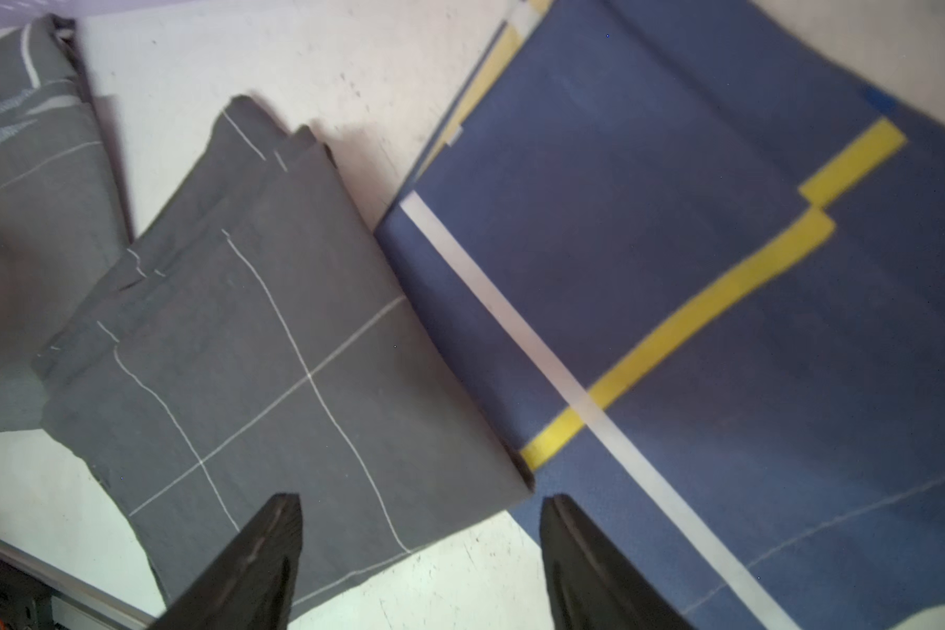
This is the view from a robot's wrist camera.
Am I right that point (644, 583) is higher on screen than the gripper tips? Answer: Nope
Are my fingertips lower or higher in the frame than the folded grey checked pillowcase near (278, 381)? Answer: Lower
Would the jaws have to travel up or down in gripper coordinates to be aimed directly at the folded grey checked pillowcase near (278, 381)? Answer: Down
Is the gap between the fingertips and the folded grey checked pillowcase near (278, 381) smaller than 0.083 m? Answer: Nope
